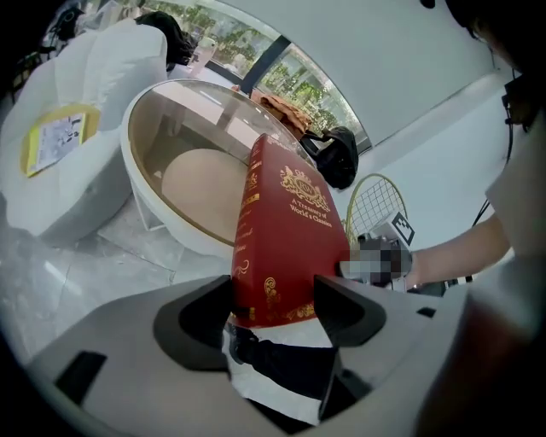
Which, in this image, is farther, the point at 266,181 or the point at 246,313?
the point at 266,181

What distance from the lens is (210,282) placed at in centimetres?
6.5

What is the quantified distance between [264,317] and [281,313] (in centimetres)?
1.4

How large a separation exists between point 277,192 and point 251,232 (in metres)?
0.047

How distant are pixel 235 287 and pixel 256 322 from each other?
0.088ft

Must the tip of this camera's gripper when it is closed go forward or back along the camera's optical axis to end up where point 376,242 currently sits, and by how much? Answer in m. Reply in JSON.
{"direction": "forward", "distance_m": 0.075}

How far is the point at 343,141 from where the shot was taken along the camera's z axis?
0.555 metres

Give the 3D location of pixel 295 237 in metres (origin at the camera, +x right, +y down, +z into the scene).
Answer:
(0.020, 0.019, 0.108)

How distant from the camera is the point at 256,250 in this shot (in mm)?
89

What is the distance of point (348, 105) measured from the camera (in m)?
0.601

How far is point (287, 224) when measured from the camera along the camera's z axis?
109 millimetres

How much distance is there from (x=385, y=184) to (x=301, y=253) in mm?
994

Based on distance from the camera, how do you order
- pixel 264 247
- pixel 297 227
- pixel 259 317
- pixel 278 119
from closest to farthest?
pixel 259 317, pixel 264 247, pixel 297 227, pixel 278 119

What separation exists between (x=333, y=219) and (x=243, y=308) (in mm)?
129

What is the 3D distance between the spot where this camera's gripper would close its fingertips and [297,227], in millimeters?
46

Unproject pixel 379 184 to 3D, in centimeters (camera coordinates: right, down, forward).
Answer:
(74.0, -21.7, 72.8)

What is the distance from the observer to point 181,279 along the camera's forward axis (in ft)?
1.314

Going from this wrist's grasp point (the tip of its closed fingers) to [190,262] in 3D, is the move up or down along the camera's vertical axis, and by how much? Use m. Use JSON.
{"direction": "down", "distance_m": 0.131}

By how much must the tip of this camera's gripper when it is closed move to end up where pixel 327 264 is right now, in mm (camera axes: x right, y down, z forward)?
(44, -7, 3)

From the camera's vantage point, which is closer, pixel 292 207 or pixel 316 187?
pixel 292 207

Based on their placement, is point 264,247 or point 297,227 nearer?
point 264,247

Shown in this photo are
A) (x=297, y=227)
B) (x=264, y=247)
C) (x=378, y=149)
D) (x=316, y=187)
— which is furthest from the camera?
(x=378, y=149)

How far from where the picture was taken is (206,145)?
19.24 inches

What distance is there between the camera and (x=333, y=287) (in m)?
0.063

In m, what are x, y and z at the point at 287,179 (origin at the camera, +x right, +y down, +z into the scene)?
(0.016, -0.039, 0.134)

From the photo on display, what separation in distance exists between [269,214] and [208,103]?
529 mm

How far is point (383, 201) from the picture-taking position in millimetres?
754
